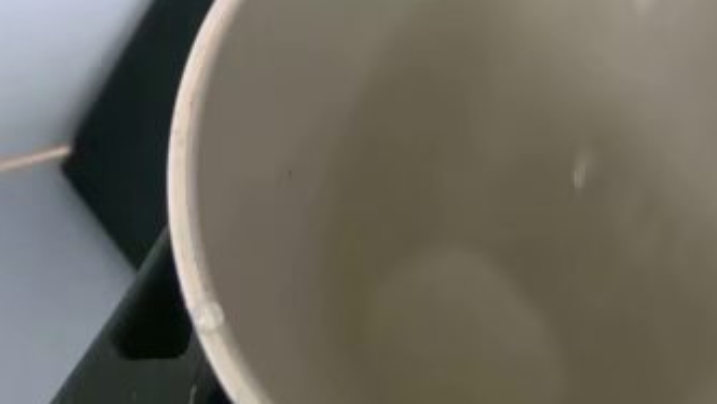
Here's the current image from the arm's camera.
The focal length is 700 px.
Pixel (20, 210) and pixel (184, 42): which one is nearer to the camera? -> pixel (184, 42)
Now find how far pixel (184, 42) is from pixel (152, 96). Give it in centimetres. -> ~3.8 centimetres
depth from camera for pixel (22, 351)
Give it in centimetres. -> ~35.5 centimetres
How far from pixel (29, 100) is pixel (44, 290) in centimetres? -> ~9.7 centimetres
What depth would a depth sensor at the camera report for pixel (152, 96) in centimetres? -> ~36.1 centimetres
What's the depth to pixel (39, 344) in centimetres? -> ~36.2 centimetres
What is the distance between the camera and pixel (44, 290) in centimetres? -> ~37.8 centimetres
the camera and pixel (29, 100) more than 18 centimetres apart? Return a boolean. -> true
